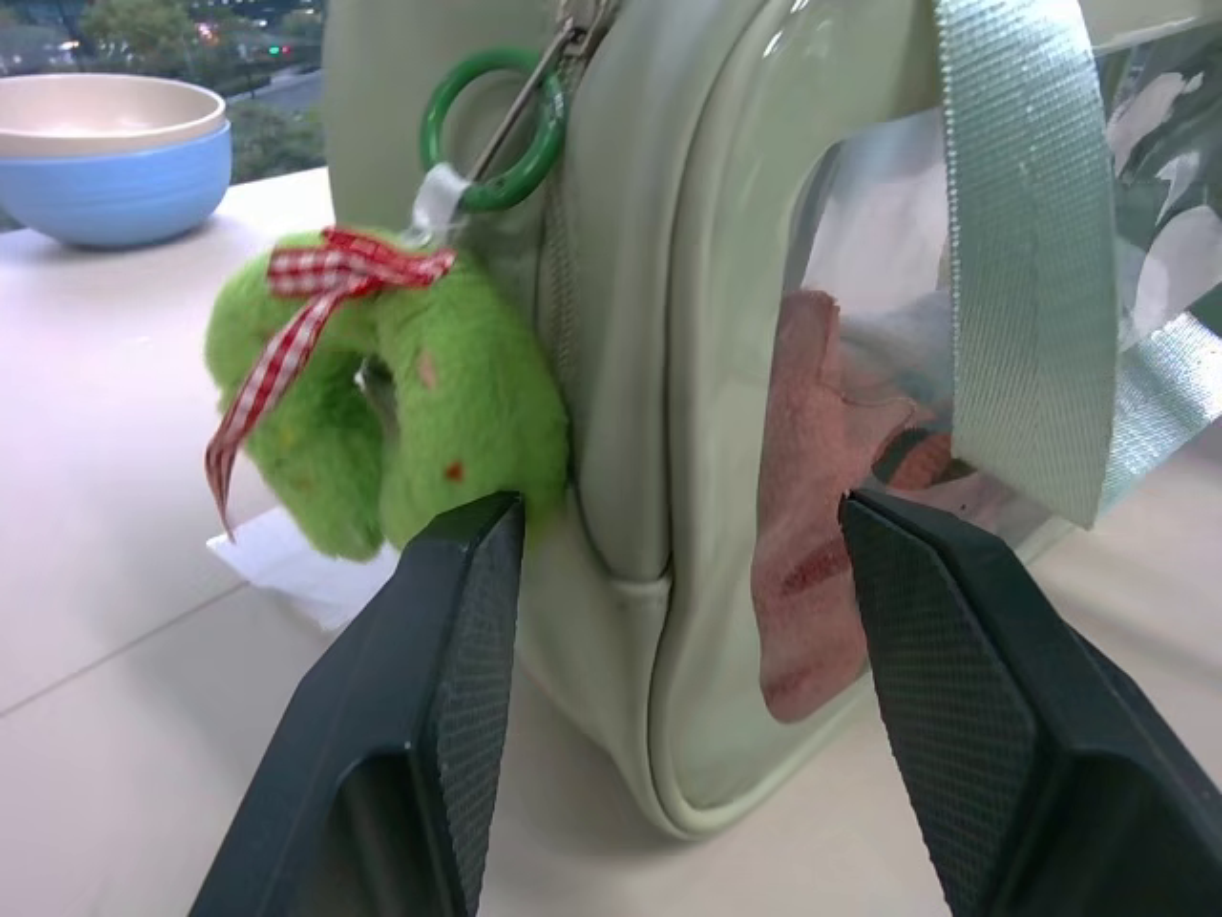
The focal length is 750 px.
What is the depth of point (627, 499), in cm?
9.8
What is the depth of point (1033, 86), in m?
0.10
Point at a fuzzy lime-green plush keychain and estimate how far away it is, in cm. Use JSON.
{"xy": [472, 425], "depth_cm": 9.9}
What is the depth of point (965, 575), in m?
0.07
